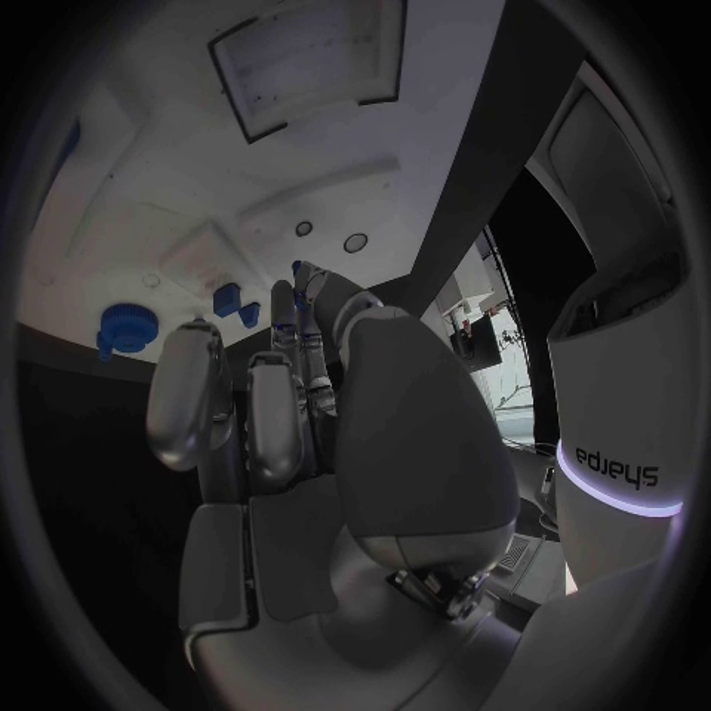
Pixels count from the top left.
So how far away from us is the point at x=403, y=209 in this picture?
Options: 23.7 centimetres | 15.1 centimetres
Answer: 15.1 centimetres
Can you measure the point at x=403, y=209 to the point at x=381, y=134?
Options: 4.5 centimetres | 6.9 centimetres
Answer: 6.9 centimetres
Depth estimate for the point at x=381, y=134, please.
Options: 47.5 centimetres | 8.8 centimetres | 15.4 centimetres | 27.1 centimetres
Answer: 8.8 centimetres
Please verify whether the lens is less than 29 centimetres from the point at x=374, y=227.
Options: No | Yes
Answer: Yes
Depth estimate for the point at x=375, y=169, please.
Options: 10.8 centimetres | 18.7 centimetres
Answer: 10.8 centimetres
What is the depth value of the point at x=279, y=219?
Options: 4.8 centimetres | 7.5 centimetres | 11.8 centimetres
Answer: 11.8 centimetres
